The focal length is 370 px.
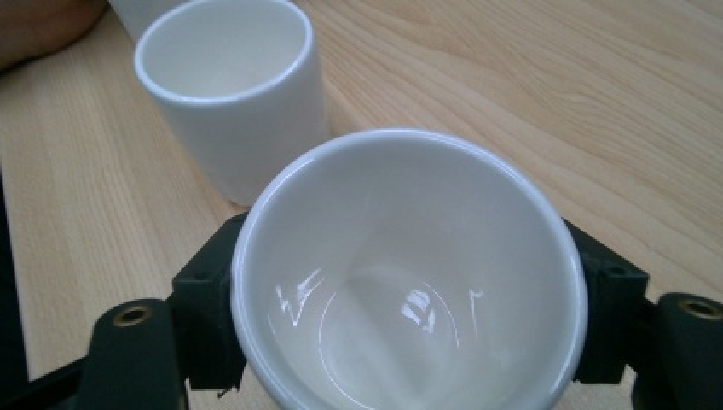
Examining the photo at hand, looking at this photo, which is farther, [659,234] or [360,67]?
[360,67]

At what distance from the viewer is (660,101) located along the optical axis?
20.0 cm

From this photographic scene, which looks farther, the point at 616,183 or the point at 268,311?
the point at 616,183

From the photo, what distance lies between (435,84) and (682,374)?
0.611 ft

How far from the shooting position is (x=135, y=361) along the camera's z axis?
5.3cm

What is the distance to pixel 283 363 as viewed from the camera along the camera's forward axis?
0.230 ft

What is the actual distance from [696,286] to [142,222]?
0.237 metres

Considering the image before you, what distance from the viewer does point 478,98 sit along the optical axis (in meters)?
0.206

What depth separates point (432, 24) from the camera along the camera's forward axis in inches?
9.55

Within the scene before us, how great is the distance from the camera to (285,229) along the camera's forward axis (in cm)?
8.5

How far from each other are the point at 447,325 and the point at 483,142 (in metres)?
0.118

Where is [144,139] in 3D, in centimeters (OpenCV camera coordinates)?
(-11.6, -3.5, 19.7)

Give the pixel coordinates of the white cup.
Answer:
[410, 274]

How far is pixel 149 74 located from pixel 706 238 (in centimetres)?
22.9

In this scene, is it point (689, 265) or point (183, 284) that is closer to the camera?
point (183, 284)

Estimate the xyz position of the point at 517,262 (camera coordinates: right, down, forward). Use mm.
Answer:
(35, 13, 83)

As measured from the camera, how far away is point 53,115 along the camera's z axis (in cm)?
21.0

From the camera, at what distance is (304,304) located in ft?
0.311
